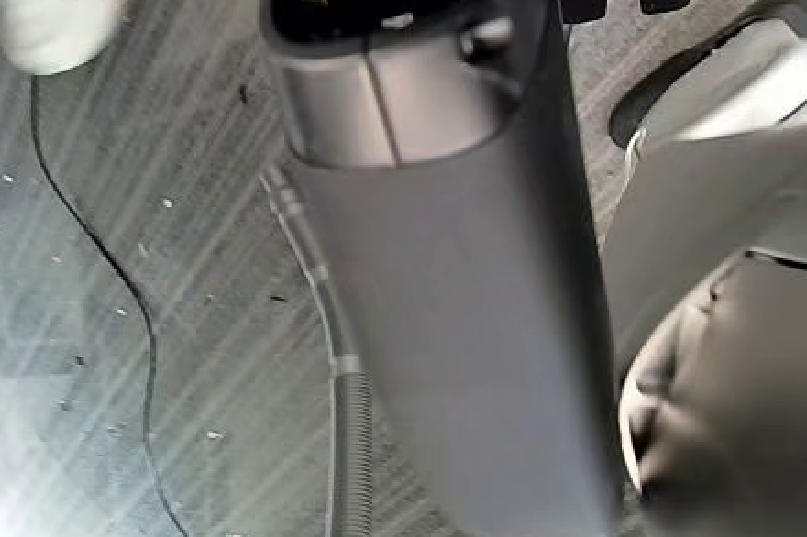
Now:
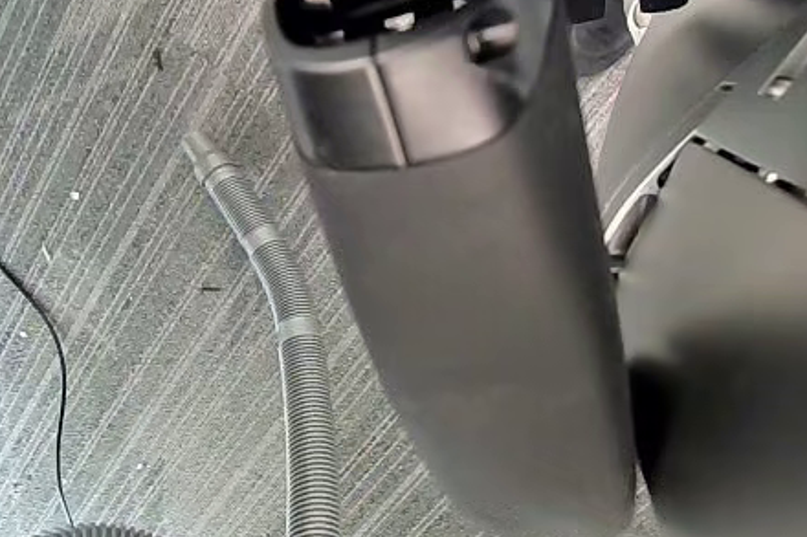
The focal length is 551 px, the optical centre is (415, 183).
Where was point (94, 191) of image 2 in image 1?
[184, 201]
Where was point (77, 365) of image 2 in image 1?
[165, 344]
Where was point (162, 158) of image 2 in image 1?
[242, 182]
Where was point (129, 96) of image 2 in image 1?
[216, 123]
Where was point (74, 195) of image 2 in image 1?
[167, 202]
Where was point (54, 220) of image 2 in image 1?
[149, 221]
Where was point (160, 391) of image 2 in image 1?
[232, 376]
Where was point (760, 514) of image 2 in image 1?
out of view
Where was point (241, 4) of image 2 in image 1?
hidden
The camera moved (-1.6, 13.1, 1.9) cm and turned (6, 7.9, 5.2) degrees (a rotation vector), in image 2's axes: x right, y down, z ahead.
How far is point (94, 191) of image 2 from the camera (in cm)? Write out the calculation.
Match in image 1: (184, 201)
Lens distortion: small
Corrected for the turn = (184, 201) rotated by (-6, -7.9, -5.2) degrees = (91, 289)
Shift in y = 289 - 191 = 98 px
Pixels from centre = 289 - 183 = 106 px
Depth = (focal length * move down - pixels from centre * move ahead) / shift = (551 * 13.1 - 106 * 1.9) / 98 = (7218.1 - 201.4) / 98 = 7016.7 / 98 = 71.6 cm
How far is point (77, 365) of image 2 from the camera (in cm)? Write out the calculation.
Match in image 1: (165, 344)
Lens distortion: small
Corrected for the turn = (165, 344) rotated by (-6, -7.9, -5.2) degrees = (74, 453)
Shift in y = 453 - 365 = 88 px
Pixels from centre = 453 - 183 = 270 px
Depth = (focal length * move down - pixels from centre * move ahead) / shift = (551 * 13.1 - 270 * 1.9) / 88 = (7218.1 - 513) / 88 = 6705.1 / 88 = 76.2 cm
